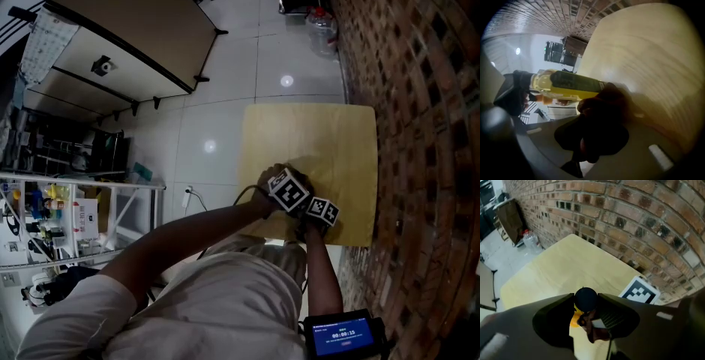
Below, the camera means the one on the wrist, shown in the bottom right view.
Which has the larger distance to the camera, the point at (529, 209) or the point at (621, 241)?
point at (529, 209)

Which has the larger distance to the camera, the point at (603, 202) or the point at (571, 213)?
point at (571, 213)

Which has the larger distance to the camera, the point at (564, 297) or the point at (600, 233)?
point at (600, 233)

